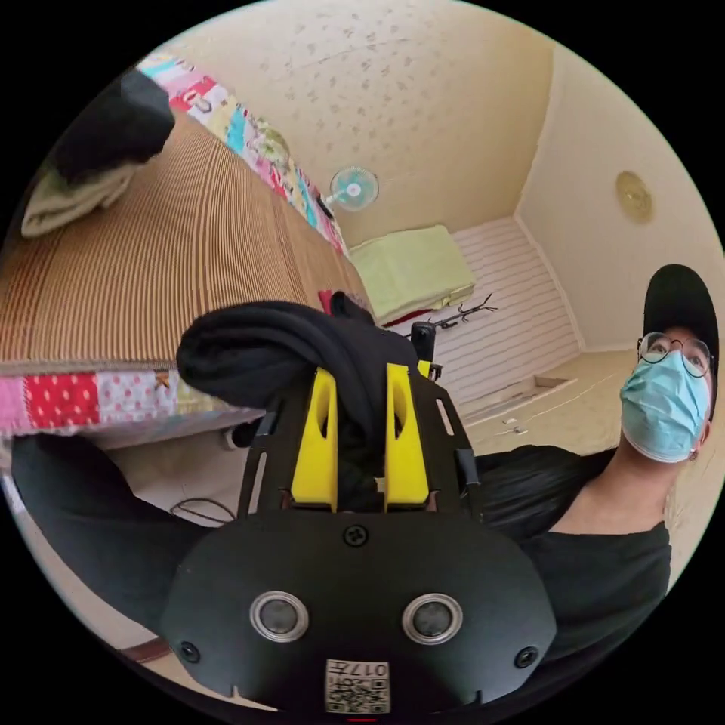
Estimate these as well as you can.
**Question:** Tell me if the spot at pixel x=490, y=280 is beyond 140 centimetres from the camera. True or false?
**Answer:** true

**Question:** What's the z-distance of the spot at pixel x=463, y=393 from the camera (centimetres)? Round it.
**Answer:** 294 centimetres

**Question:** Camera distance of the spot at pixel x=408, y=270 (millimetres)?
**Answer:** 2573 millimetres

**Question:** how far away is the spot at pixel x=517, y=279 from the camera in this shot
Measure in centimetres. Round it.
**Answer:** 254 centimetres

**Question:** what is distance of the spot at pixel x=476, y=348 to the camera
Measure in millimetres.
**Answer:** 2830 millimetres

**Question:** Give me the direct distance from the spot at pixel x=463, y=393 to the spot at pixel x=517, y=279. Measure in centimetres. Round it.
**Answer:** 193 centimetres

